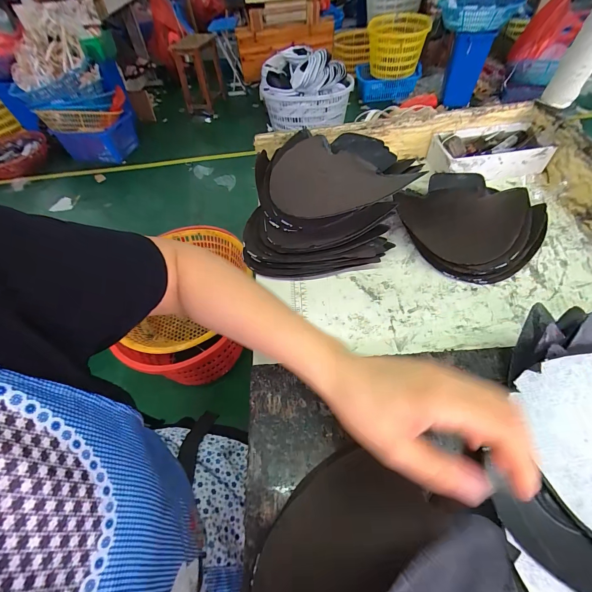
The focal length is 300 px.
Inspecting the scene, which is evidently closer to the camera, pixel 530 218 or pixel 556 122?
pixel 530 218

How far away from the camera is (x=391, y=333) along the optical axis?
392mm

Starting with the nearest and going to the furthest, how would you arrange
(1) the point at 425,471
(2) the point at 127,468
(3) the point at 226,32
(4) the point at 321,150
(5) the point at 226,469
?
(1) the point at 425,471, (2) the point at 127,468, (5) the point at 226,469, (4) the point at 321,150, (3) the point at 226,32

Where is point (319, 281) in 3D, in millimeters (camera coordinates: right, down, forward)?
(35, -21, 449)

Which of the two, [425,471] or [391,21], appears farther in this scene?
[391,21]

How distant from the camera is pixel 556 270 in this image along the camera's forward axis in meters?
0.427

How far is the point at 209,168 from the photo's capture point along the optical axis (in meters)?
1.805

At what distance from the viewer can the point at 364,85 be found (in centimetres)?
181.3

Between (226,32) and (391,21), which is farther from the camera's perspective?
(391,21)

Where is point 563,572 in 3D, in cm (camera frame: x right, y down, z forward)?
(19.4, 20.0, 21.9)

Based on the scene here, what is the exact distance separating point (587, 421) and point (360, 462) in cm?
19.8

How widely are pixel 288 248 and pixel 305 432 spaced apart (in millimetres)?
242

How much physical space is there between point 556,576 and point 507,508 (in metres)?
0.046

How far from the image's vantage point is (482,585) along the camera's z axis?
195mm

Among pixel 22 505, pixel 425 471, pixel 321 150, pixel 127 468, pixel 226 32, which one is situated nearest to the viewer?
pixel 22 505

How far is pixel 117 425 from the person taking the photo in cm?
23.6

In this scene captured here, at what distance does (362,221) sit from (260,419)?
0.975ft

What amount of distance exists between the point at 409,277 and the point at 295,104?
1.479 meters

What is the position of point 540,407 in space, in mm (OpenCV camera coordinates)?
(220, 101, 271)

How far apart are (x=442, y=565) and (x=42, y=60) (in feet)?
8.204

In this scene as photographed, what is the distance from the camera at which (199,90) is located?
203.6 cm

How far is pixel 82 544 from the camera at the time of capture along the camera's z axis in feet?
0.555

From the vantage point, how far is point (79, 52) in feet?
5.400
